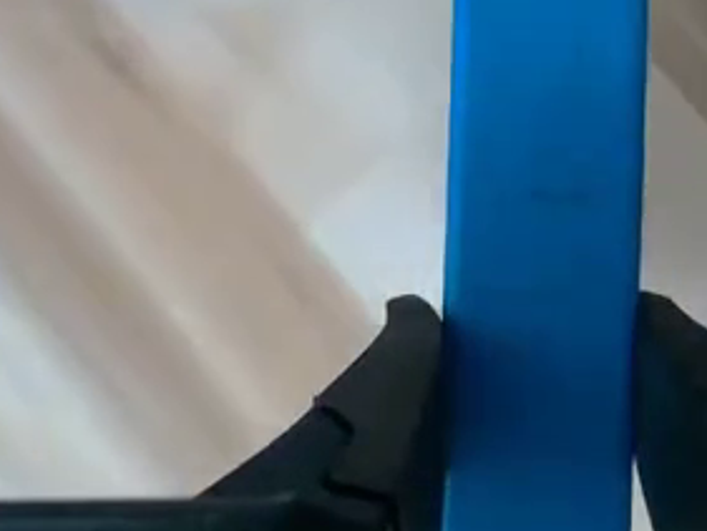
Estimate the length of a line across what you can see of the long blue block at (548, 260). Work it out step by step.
Actual span ≈ 2.3 cm
Edges: (445, 257), (636, 264)
Apparent span = √((636 - 445)² + (264 - 257)²) = 191 px
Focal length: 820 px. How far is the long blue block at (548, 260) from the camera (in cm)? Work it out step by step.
Depth = focal length × actual span / apparent span = 820 × 2.3 / 191 = 9.9 cm
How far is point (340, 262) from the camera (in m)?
0.195
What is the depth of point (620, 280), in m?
0.097
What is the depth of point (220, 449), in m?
0.213
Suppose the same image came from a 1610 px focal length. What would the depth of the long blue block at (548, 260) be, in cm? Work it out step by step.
Depth = focal length × actual span / apparent span = 1610 × 2.3 / 191 = 19.4 cm
